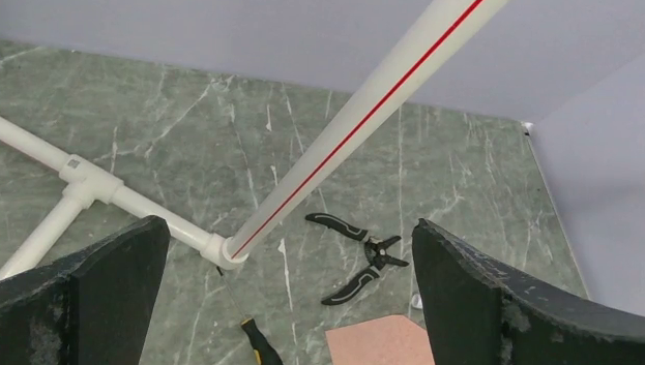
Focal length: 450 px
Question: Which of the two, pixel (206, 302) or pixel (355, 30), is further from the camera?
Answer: Pixel (355, 30).

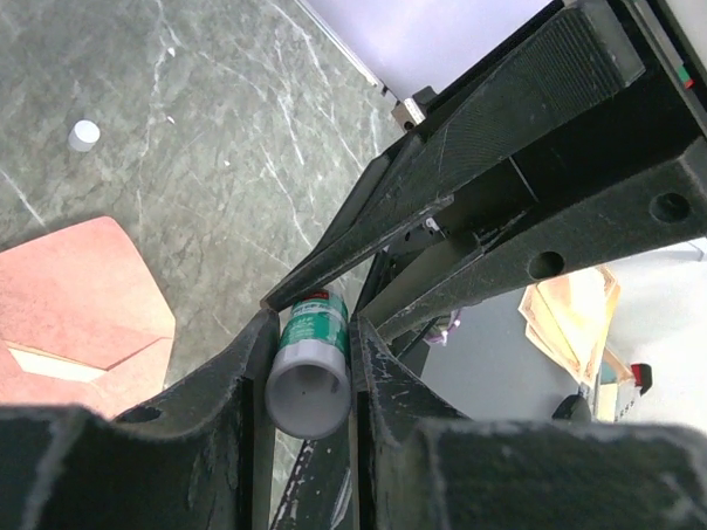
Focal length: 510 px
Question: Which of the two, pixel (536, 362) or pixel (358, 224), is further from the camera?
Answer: Pixel (536, 362).

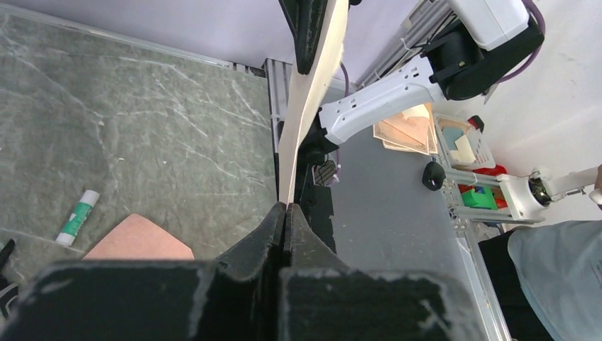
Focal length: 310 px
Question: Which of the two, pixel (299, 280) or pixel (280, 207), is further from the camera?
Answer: Pixel (280, 207).

